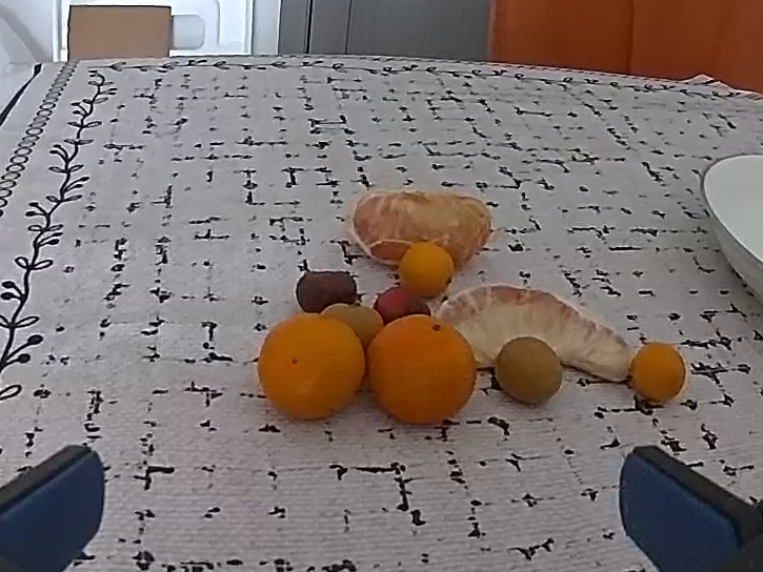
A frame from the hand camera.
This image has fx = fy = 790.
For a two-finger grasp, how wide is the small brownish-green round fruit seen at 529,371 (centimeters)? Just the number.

2.8

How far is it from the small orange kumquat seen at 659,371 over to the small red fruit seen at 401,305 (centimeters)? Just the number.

11.2

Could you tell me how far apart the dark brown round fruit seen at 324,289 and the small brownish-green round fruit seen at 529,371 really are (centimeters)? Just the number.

9.3

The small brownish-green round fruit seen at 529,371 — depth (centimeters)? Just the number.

30.0

